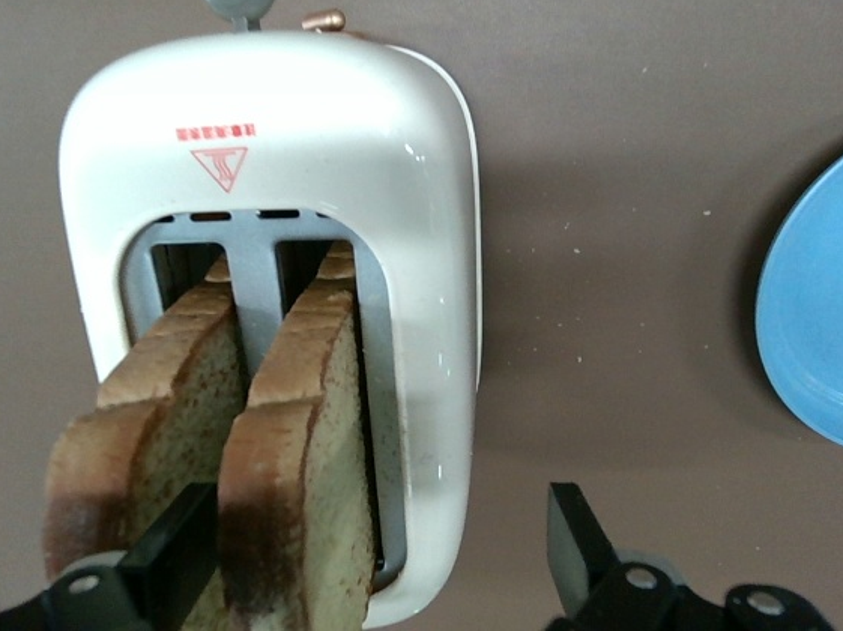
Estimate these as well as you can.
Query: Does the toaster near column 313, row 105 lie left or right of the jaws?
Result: For alignment with the toaster near column 313, row 105, the direction of travel is left.
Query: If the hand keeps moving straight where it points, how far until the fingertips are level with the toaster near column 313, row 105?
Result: The approach depth from the fingertips to the toaster near column 313, row 105 is about 0.4in.
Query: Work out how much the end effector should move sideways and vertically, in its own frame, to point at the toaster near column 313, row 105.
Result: The in-plane displacement from the gripper axis to the toaster near column 313, row 105 amounts to 0.8in left and 4.3in up.
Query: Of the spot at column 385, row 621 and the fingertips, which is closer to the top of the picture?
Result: The fingertips are closer to the top edge than the spot at column 385, row 621.
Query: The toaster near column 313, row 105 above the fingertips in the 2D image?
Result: Yes.
